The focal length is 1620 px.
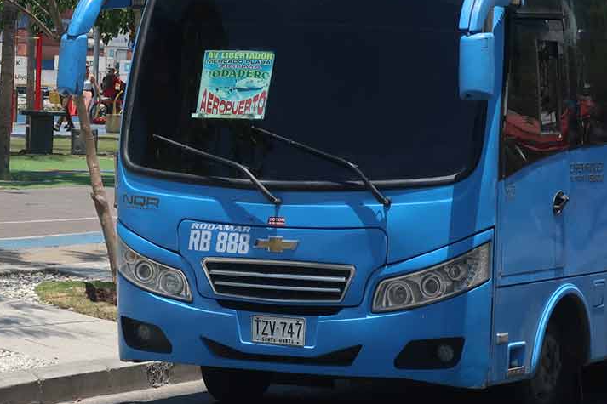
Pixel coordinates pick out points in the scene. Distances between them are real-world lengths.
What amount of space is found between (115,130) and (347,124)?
119ft

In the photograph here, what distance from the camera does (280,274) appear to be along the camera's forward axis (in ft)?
29.1

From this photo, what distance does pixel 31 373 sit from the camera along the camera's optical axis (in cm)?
1014

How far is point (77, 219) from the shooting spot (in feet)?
69.3

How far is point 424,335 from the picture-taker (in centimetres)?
868

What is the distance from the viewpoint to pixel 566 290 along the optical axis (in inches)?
378

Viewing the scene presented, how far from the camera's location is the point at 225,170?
910 centimetres

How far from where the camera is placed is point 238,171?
9.05 metres

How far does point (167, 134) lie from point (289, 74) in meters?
0.82

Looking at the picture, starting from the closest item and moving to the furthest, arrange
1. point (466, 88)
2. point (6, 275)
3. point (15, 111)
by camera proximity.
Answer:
1. point (466, 88)
2. point (6, 275)
3. point (15, 111)

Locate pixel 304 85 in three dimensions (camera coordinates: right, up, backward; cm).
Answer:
(0, 65, -908)

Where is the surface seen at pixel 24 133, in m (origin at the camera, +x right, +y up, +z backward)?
(-7.77, 1.92, -45.00)

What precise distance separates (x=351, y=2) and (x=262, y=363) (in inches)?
82.1

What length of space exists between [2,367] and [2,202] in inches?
483

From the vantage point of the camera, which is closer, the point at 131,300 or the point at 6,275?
the point at 131,300

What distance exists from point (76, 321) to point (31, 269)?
277cm

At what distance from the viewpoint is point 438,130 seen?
8.84 metres

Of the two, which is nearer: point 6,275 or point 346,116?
point 346,116

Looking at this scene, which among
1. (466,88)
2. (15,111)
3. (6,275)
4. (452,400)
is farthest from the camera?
(15,111)

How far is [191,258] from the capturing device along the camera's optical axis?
910 cm

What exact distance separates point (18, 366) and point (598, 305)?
3706 mm

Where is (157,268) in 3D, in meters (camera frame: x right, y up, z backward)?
(-0.84, -0.38, -9.27)

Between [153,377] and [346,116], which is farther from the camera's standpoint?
[153,377]
